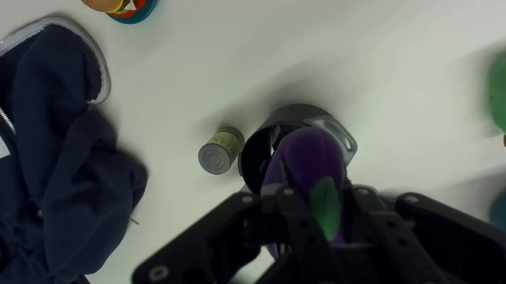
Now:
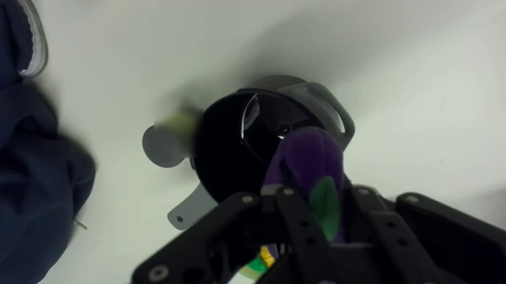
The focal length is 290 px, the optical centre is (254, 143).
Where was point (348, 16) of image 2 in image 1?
[348, 61]
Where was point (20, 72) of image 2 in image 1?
[89, 102]
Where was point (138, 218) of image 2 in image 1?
[182, 213]
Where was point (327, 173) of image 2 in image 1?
on the gripper
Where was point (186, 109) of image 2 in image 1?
[225, 128]
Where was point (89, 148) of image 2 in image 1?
[143, 159]
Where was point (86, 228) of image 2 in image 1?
[138, 224]
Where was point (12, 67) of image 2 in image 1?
[84, 98]
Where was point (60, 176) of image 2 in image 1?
[124, 183]
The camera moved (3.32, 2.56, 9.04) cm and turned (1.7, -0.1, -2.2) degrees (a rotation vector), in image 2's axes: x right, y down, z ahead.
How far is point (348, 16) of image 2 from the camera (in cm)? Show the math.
Match in image 1: (348, 61)
Lens distortion: small
Corrected for the turn = (348, 61) rotated by (-1.7, 0.1, 2.2) degrees = (351, 74)
Shift in y = 74 - 16 = 58 px
Pixels from centre = 74 - 143 = -69 px
Depth = (focal length * move down - pixels from centre * move ahead) / shift = (290 * 2.56 - (-69) * 9.04) / 58 = (742.4 - (-623.76)) / 58 = 1366.16 / 58 = 23.6 cm
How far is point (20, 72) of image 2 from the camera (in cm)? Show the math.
Match in image 1: (89, 102)
Lens distortion: small
Corrected for the turn = (89, 102) rotated by (-1.7, 0.1, 2.2) degrees = (92, 105)
Shift in x = 92 - 20 = 72 px
Pixels from centre = 92 - 254 = -162 px
Depth = (focal length * move right - pixels from centre * move ahead) / shift = (290 * 3.32 - (-162) * 9.04) / 72 = (962.8 - (-1464.48)) / 72 = 2427.28 / 72 = 33.7 cm
